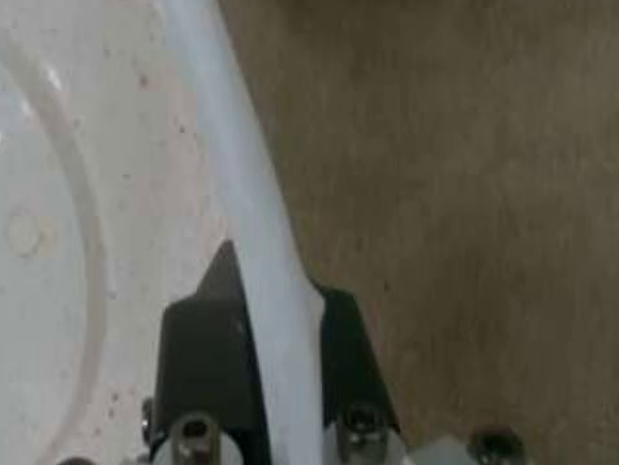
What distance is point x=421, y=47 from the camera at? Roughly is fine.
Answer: 71 centimeters.
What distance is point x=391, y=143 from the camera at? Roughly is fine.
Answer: 72 centimeters.
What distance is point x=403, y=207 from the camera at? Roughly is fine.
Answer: 72 centimeters.
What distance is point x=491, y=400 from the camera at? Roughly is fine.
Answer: 69 centimeters.
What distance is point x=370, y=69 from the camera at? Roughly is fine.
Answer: 72 centimeters.
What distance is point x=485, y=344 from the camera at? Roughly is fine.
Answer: 69 centimeters.
